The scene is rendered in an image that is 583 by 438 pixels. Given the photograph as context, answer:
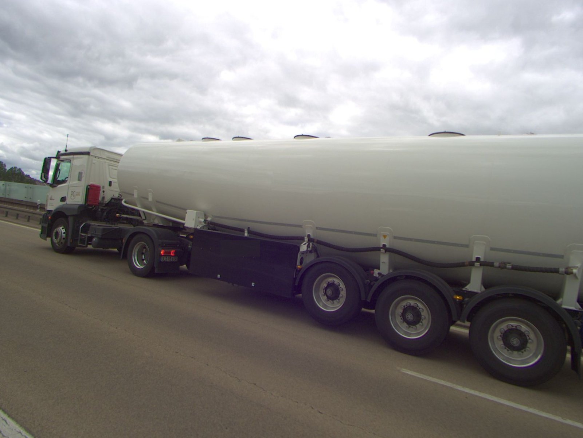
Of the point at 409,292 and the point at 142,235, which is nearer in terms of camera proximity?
the point at 409,292

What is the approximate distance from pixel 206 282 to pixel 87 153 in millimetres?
4981

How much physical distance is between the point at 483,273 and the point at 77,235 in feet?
32.0

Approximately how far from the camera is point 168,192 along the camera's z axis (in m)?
8.42

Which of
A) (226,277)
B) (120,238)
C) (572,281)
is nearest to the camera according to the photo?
(572,281)

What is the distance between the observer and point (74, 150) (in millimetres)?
10406

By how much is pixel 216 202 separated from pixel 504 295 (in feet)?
17.6

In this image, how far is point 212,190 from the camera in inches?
297

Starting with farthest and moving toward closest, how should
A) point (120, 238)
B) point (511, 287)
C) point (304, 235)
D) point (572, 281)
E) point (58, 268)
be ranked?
point (120, 238), point (58, 268), point (304, 235), point (511, 287), point (572, 281)

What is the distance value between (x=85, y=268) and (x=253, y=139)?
16.3ft

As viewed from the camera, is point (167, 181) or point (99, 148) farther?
point (99, 148)

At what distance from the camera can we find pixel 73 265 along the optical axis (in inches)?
341

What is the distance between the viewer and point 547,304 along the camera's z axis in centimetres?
580

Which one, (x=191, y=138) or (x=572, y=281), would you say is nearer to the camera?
(x=572, y=281)

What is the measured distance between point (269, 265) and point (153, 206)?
4.02 meters

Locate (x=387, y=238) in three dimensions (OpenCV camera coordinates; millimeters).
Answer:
(1495, 299, 5652)

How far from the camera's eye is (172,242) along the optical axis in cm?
773

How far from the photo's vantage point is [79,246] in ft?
31.6

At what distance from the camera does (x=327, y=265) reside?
6291mm

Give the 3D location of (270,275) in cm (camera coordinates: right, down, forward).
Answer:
(-38, 97, 643)

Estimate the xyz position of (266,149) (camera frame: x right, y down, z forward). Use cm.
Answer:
(-49, -133, 720)

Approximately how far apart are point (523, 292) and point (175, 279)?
22.1 ft

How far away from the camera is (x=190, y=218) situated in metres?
8.39
